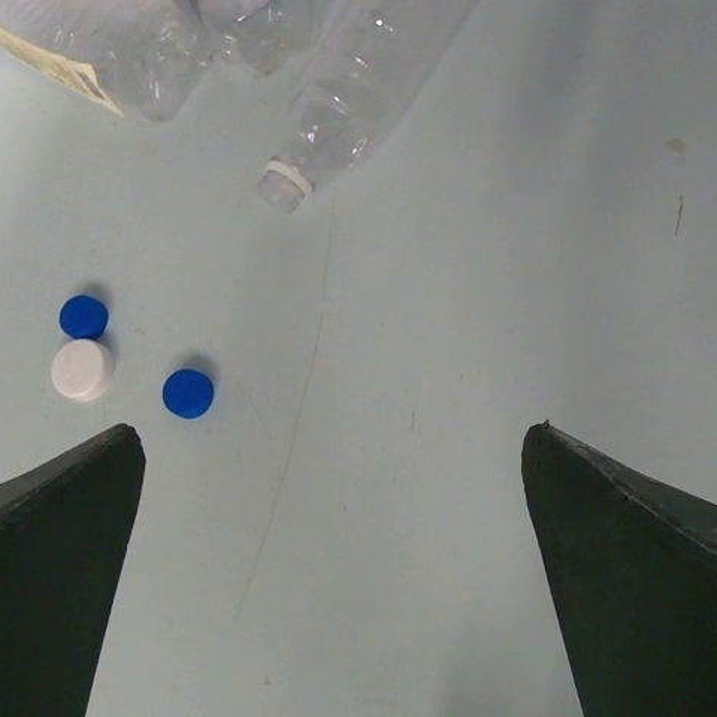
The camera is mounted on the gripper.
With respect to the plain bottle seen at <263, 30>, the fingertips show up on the right side of the frame.
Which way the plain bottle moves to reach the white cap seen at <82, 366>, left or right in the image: left.
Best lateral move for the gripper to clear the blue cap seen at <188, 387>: right.
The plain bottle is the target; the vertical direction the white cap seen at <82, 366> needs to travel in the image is up.
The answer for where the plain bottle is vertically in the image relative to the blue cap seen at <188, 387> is up.
